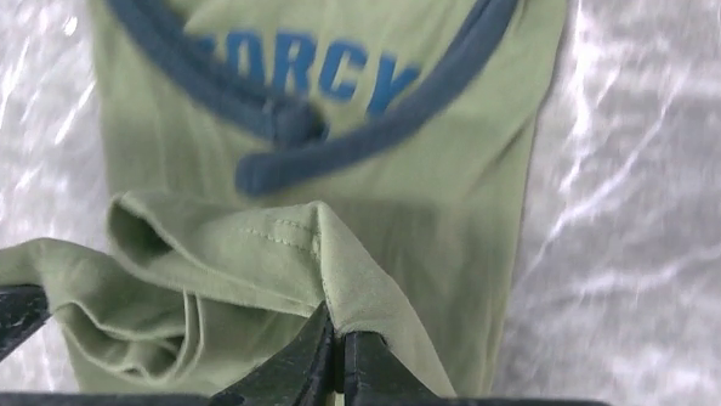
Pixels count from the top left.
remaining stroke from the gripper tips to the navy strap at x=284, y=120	10.9 centimetres
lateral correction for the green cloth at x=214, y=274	left by 4.5 centimetres
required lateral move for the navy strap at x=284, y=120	left
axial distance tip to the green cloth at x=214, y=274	1.7 centimetres
